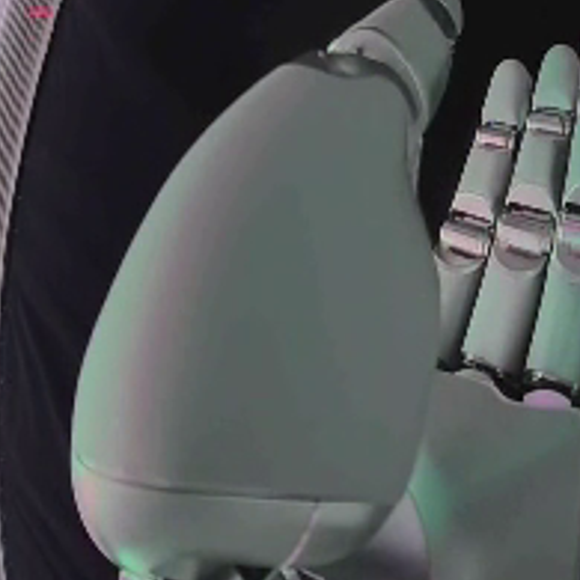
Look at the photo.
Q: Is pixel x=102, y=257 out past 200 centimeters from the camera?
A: Nope
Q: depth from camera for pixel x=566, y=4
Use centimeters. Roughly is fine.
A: Around 40 centimeters
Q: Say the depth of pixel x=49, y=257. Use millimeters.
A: Around 1013 millimeters
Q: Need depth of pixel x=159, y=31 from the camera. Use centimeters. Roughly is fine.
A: Around 80 centimeters
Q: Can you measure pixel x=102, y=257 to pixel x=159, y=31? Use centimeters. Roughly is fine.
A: Around 42 centimeters
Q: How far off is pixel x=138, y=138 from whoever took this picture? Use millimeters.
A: Around 824 millimeters
